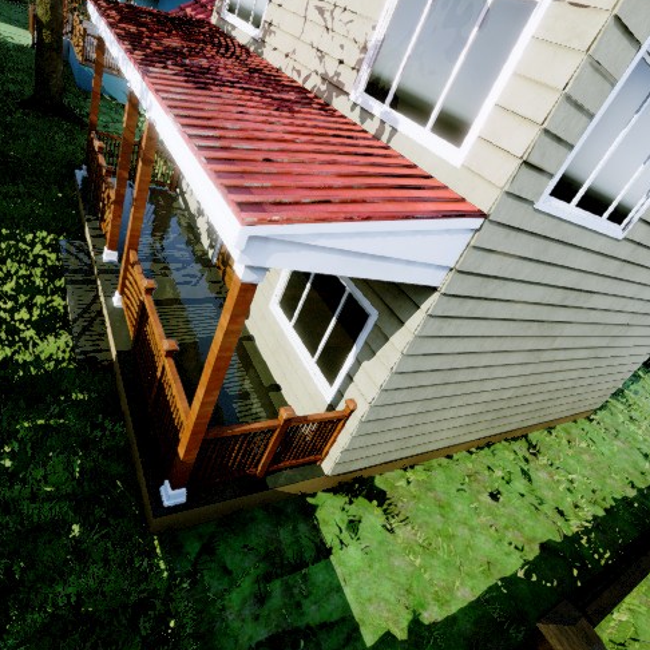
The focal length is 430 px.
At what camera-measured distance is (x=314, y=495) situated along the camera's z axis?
17.6 feet

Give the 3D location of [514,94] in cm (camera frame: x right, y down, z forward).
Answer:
(149, -181, 329)

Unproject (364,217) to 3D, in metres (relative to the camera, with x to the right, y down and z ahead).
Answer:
(0.28, -0.73, 2.89)

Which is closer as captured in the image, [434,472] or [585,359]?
[434,472]

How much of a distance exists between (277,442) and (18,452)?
2631 millimetres

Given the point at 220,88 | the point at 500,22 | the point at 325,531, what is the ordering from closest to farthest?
the point at 500,22 < the point at 220,88 < the point at 325,531

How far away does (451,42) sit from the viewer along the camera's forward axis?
3.86 m

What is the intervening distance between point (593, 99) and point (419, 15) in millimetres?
2022

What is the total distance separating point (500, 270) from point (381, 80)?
244 cm

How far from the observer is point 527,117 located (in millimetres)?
3182

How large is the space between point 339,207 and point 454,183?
4.54 ft

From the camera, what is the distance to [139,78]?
456 centimetres

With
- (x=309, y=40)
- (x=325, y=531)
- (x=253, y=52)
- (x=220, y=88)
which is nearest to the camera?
(x=220, y=88)

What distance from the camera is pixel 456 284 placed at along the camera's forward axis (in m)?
3.88

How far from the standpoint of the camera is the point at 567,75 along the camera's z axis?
2.95 meters

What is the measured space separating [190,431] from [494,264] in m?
3.13

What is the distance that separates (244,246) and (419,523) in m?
4.66

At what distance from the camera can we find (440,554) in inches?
210

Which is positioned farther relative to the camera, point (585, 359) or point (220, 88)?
point (585, 359)

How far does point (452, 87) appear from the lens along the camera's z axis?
3841 mm

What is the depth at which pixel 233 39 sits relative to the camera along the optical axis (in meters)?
7.51

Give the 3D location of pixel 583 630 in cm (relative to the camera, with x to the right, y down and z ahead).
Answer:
(146, 172, 230)

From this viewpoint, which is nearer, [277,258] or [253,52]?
[277,258]
